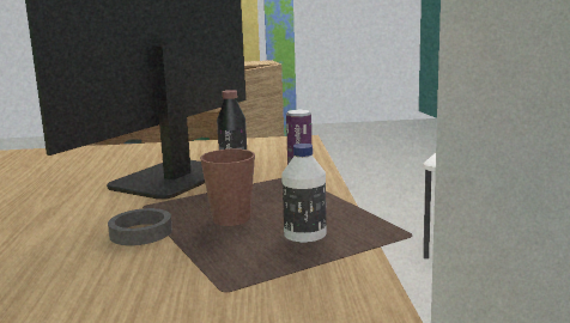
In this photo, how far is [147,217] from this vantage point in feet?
3.179

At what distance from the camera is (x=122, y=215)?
949 mm

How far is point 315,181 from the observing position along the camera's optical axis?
85.2 centimetres

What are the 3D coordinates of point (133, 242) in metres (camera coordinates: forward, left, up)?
(0.888, 0.230, -0.122)

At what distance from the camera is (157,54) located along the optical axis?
1113 mm

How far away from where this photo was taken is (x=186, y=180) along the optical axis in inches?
46.18

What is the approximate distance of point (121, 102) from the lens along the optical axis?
106.7 cm

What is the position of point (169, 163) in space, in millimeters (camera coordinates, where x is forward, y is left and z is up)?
(1169, 233, -3)

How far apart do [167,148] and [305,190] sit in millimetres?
417

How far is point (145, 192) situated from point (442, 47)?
87.7cm

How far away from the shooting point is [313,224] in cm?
86.8

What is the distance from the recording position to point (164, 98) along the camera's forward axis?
113.2 centimetres

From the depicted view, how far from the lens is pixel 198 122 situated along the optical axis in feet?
8.534

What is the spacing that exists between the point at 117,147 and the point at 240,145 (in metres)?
0.481

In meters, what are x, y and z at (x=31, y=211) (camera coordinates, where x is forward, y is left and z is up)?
(1.061, 0.456, -0.089)
